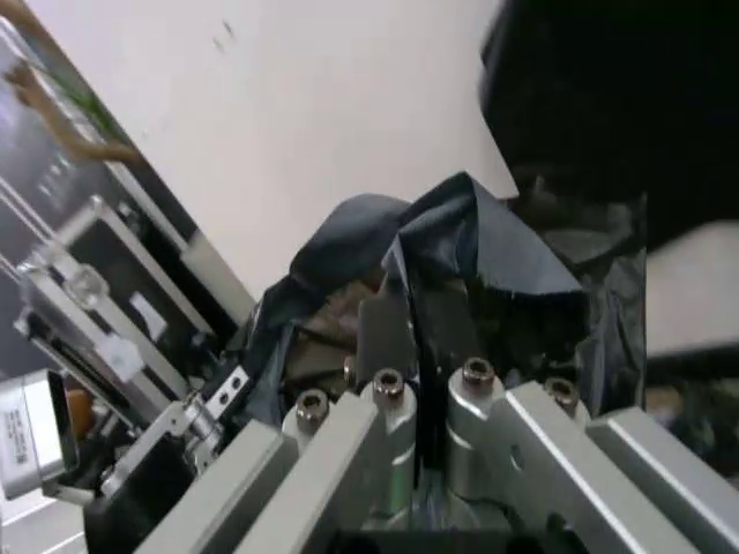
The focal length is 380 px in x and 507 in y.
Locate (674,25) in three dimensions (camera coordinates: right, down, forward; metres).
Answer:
(0.283, -0.173, 0.337)

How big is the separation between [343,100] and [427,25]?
0.465 feet

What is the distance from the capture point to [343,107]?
0.537m

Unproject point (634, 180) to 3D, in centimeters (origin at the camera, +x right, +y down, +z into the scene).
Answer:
(30.4, -8.3, 41.6)

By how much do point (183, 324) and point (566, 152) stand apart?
1042mm

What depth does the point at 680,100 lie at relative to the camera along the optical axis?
36.4 cm

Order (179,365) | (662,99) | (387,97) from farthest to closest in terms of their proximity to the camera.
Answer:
(179,365), (387,97), (662,99)

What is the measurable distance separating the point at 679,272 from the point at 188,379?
3.613ft

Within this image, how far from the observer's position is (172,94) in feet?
2.093

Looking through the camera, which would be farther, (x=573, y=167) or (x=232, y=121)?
(x=232, y=121)

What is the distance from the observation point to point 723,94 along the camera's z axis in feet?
1.143

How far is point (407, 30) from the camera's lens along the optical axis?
0.454 m

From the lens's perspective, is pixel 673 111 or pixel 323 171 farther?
pixel 323 171

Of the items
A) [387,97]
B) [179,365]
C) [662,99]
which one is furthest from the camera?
[179,365]

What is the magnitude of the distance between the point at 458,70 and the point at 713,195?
0.296 m

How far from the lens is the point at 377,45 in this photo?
18.78 inches

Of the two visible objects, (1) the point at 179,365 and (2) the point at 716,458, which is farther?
(1) the point at 179,365

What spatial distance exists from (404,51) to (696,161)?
332mm

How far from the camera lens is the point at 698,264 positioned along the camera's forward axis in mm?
463

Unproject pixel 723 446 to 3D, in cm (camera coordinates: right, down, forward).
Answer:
(44.9, 15.6, 46.2)

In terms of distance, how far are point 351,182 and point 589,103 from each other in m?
0.332

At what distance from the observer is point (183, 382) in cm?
106.0

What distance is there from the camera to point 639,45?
0.353 m
